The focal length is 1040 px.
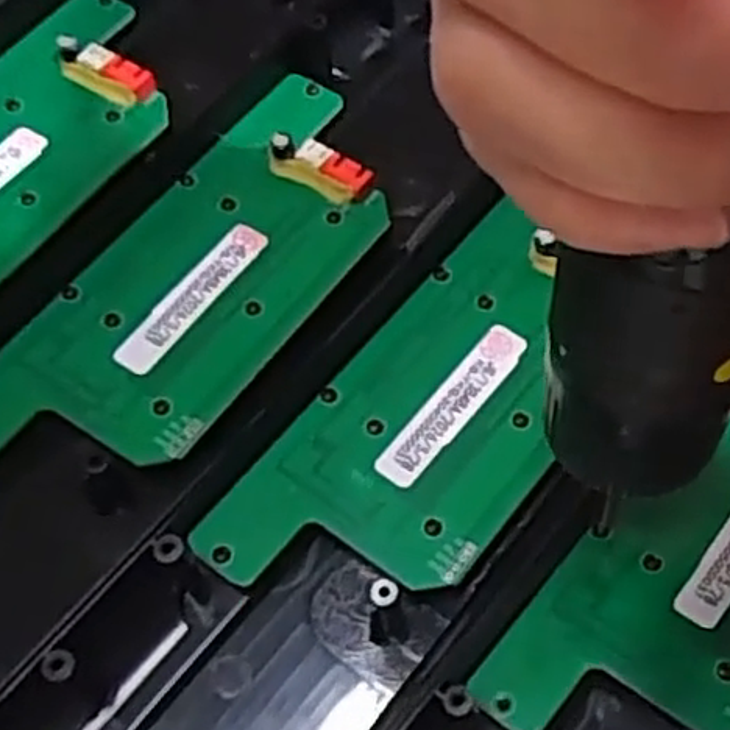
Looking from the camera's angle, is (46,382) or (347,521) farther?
(46,382)

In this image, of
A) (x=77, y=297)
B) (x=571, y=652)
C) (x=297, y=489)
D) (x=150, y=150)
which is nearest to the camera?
(x=571, y=652)

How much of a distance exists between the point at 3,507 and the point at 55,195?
86 mm

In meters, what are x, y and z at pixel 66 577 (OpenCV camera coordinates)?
(-0.066, 0.048, 0.238)

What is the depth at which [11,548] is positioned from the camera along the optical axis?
24.3 centimetres

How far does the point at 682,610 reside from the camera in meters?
0.215

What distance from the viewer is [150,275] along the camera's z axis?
0.894 feet

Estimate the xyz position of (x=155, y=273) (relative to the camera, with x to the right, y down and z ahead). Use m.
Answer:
(-0.052, -0.023, 0.273)

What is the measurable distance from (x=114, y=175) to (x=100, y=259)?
0.094ft

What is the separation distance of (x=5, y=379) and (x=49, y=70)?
0.324ft

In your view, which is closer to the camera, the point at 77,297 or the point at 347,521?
the point at 347,521

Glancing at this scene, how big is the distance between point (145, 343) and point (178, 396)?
0.017m

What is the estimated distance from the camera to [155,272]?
0.273 meters

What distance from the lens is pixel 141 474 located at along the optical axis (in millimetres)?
246

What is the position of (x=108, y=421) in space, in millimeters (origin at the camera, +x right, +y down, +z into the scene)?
(-60, 14, 252)

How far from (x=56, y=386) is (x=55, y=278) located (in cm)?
3.2

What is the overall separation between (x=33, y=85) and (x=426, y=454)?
0.158 metres

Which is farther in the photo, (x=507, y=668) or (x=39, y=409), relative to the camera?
(x=39, y=409)

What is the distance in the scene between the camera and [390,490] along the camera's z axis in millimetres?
237

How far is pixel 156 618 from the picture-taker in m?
0.230

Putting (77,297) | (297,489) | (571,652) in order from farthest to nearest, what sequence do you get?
(77,297) > (297,489) > (571,652)

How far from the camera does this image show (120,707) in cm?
22.1

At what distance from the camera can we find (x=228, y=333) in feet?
0.860
